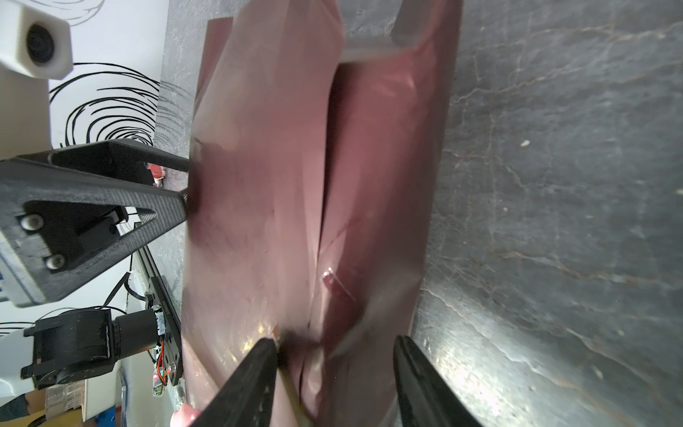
- Based on this photo, what's the distance between point (482, 73) and point (62, 356)? [centimeters] Just the number.
= 53
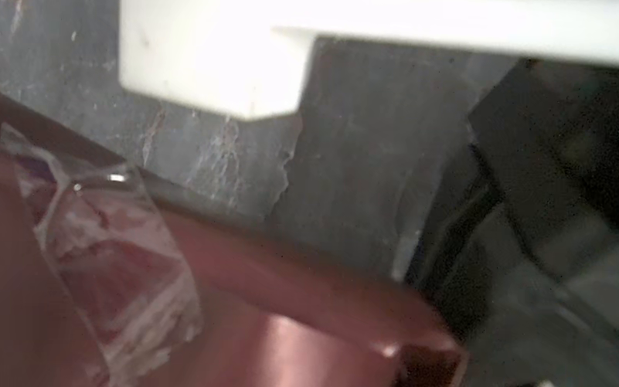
- Based on this photo, what's the distance between point (226, 157) and point (15, 49)? [centimeters] Just the number.
= 8
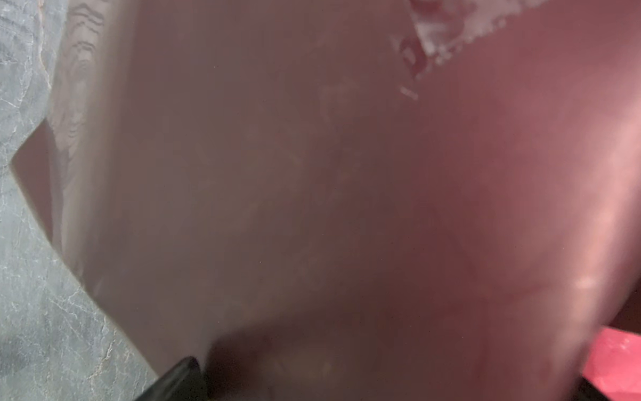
- Based on this photo, what's the distance between point (532, 395) and point (608, 389)? [centimeters] Just the number.
= 7
